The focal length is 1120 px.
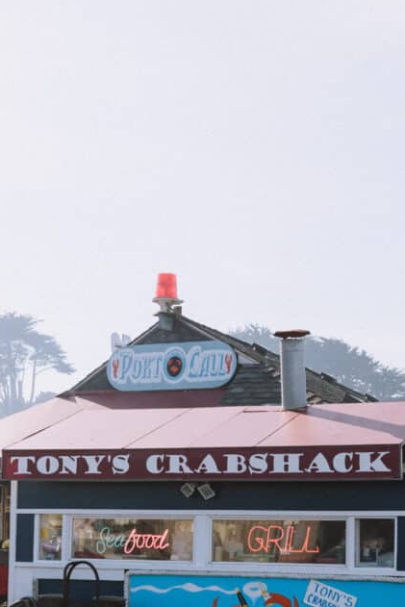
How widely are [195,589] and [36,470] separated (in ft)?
7.29

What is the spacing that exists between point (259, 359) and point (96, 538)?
7963 millimetres

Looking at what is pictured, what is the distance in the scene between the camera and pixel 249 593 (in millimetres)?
10824

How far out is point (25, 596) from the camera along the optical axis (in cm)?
1186

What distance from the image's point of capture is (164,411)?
42.3 feet

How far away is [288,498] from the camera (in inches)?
430

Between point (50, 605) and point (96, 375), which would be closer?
point (50, 605)

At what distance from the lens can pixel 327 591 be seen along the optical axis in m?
10.5

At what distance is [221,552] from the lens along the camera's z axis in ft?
36.8

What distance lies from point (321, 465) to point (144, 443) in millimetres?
2088

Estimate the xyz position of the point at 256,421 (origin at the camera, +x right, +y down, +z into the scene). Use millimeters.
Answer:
(567, 1250, 11764)

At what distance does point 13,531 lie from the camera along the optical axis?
479 inches

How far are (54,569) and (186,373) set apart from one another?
17.4ft

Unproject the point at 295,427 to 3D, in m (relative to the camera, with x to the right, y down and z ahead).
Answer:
(0.94, 1.26, 11.30)

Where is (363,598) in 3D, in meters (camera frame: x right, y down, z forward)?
(1.52, 2.79, 10.40)

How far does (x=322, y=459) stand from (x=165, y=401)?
6.46 metres

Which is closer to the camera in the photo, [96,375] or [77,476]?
[77,476]

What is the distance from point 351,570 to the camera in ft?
34.4

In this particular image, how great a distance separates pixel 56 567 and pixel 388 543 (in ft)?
12.0

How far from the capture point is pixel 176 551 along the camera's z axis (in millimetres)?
11395

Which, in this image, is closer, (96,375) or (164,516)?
(164,516)
